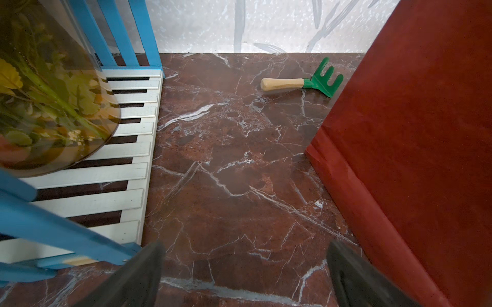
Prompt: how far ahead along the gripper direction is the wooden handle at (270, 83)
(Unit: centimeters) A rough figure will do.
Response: It's 27 cm.

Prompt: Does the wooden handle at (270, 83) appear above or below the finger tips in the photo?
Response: The wooden handle at (270, 83) appears above the finger tips in the photo.

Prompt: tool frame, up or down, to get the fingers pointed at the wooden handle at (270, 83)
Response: Move the gripper up.

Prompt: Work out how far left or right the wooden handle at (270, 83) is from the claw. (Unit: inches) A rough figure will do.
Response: Around 2 in to the right.

